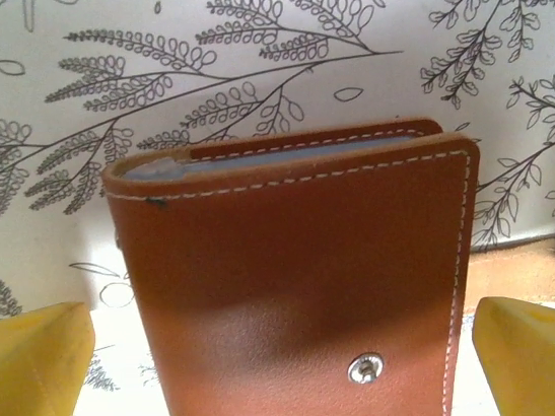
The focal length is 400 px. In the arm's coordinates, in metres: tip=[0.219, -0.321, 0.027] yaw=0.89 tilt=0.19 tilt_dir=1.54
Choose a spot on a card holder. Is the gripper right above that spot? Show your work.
Card holder: pixel (292, 265)
Where the gripper would land: (283, 317)
Offset right in the picture ≈ 0.001 m
Offset up in the picture ≈ 0.020 m
Picture right, in the arm's axes = (cos(yaw), sin(yaw)) = (cos(0.89), sin(0.89)) = (0.629, 0.777)
Picture up, in the arm's axes = (-sin(yaw), cos(yaw)) = (-0.777, 0.629)
Move = offset right × picture right + offset up × picture up = 0.001 × (0.629, 0.777) + 0.020 × (-0.777, 0.629) = (-0.015, 0.013) m
Goal = tip + move = (0.219, -0.321) + (-0.015, 0.013) = (0.204, -0.308) m
Distance to move = √((-0.015)² + 0.013²) = 0.01985 m
Lined up (within 0.02 m)? 0.01985 < 0.02, so yes
